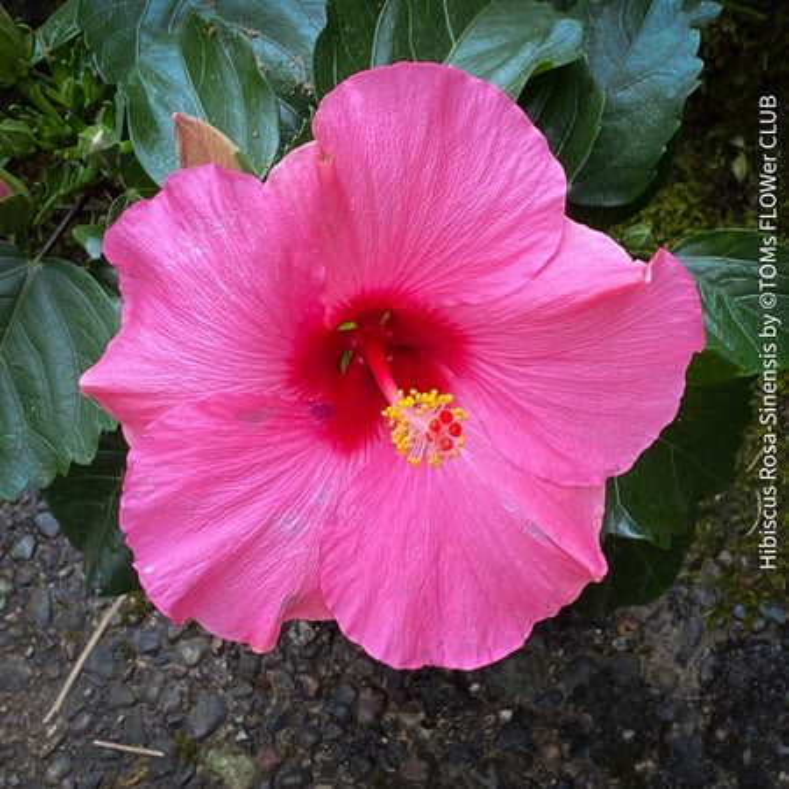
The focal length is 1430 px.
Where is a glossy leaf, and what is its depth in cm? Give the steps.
Location: (681, 465)
Endpoints: (626, 537), (746, 379)
Apparent size = sqrt((746 - 626)^2 + (537 - 379)^2) = 198 px
True size ≈ 5.5 cm
Distance = focal length * true size / apparent size = 1430 * 5.5 / 198 = 39.7 cm
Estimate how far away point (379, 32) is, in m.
0.342
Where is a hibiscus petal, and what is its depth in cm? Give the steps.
Location: (423, 186)
Endpoints: (286, 158), (560, 218)
Apparent size = sqrt((560 - 286)^2 + (218 - 158)^2) = 280 px
True size ≈ 5.6 cm
Distance = focal length * true size / apparent size = 1430 * 5.6 / 280 = 28.6 cm
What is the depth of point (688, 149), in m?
0.511
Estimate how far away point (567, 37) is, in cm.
33.9
